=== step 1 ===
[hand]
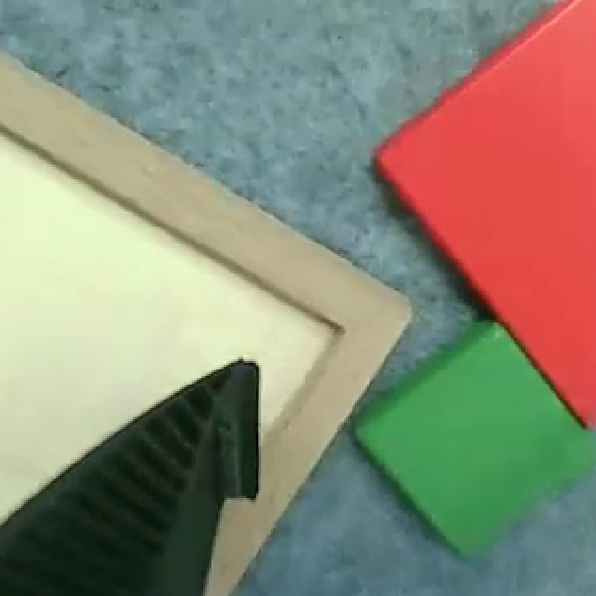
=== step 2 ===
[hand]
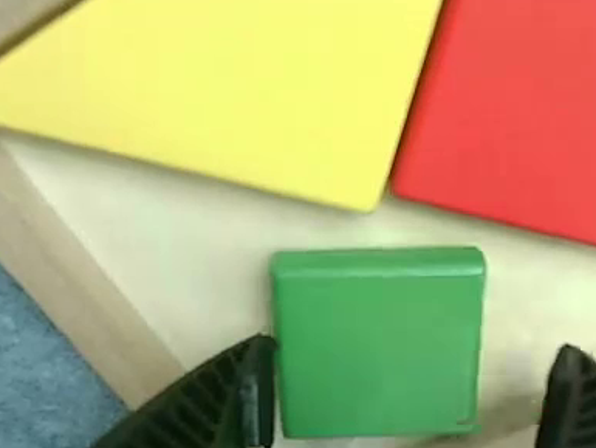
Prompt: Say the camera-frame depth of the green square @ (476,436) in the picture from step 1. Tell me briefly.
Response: Roughly 165 millimetres.

